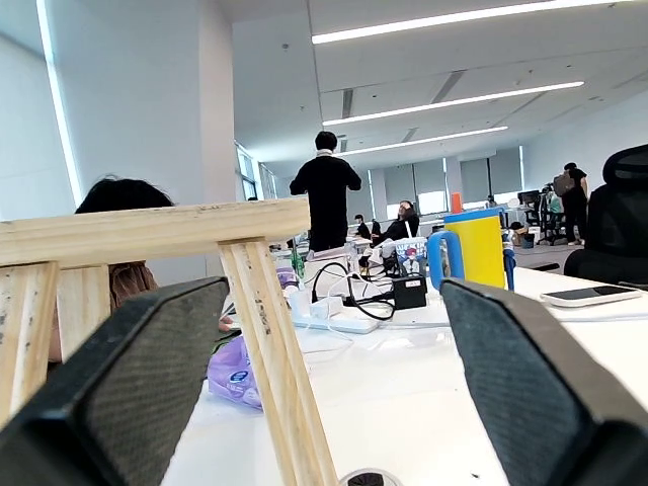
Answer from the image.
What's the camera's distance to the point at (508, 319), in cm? About 6.4 cm.
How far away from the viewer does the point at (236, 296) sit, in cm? The depth is 22.0 cm.
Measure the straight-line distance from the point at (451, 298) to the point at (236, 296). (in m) 0.167 m
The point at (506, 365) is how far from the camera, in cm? Somewhere near 6.5 cm.
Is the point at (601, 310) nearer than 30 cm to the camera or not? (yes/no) no
